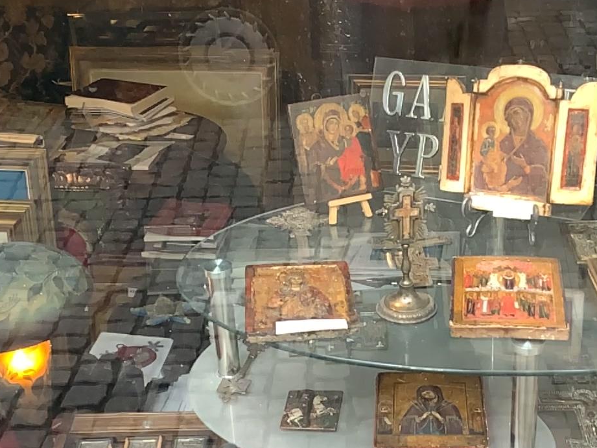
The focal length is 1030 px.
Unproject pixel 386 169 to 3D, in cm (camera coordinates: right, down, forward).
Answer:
(9, -5, 103)

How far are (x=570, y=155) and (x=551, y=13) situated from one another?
0.16m

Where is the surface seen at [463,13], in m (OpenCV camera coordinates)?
(0.15, -0.19, 0.94)

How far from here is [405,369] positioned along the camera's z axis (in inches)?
47.6

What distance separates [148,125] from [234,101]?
0.29 feet

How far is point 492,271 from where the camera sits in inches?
50.2

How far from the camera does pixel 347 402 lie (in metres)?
1.39

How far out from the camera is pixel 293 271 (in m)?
1.32

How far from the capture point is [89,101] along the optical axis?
99cm

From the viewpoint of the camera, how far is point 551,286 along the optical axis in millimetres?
1247

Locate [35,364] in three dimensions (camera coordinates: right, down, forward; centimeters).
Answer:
(-36, 20, 146)

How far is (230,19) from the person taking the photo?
95 centimetres

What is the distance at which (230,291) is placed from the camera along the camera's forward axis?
1.38 m

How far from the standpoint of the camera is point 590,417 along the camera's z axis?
1.44m
